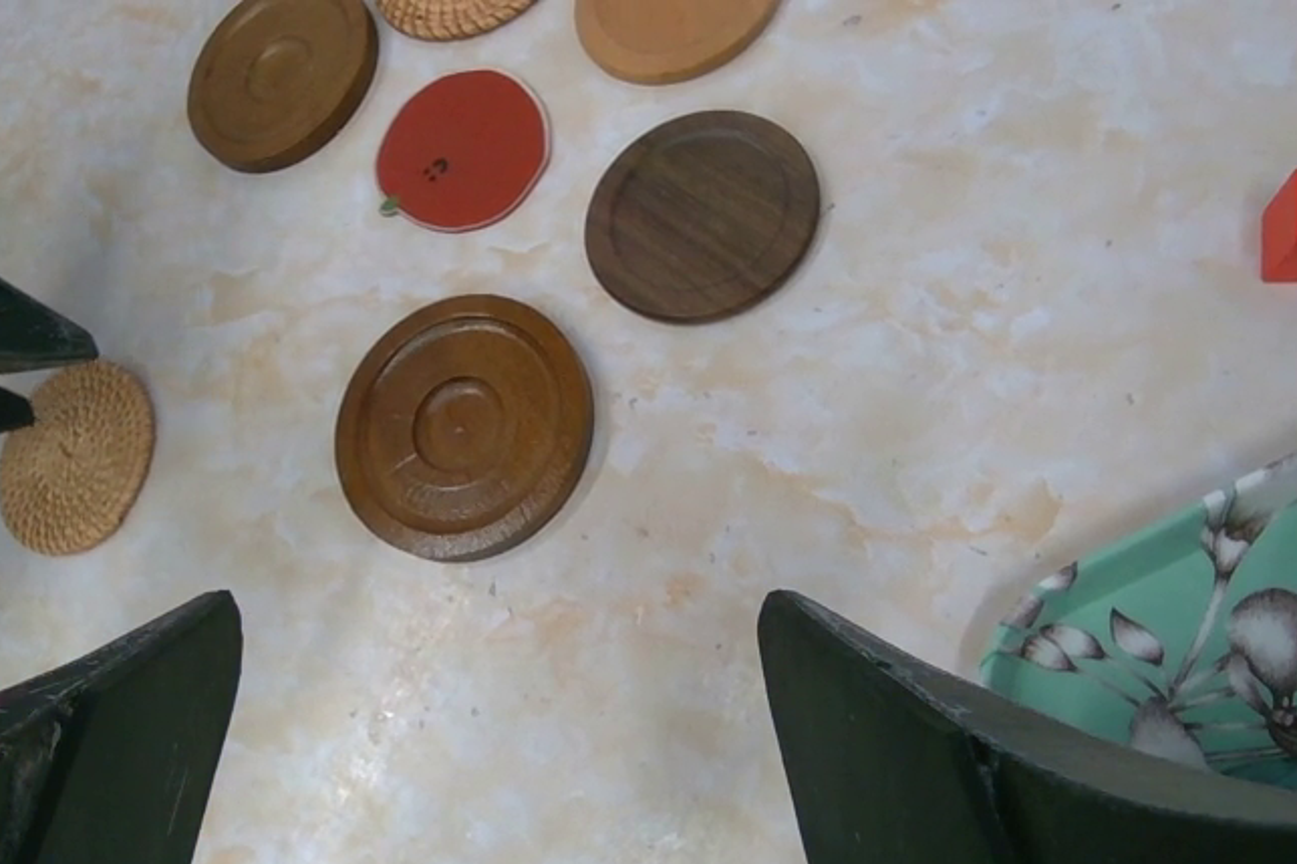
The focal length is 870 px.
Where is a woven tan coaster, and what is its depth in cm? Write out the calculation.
Pixel: (73, 462)
Edges: (30, 549), (120, 369)
Apparent size = √((120 - 30)² + (549 - 369)²) = 201 px
Physical size ≈ 9.9 cm
Depth = focal length × physical size / apparent size = 870 × 9.9 / 201 = 42.9 cm
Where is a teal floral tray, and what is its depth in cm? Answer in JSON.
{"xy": [1189, 643], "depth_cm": 24.6}
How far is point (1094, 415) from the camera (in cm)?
27.3
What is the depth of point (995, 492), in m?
0.278
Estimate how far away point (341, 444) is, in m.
0.364
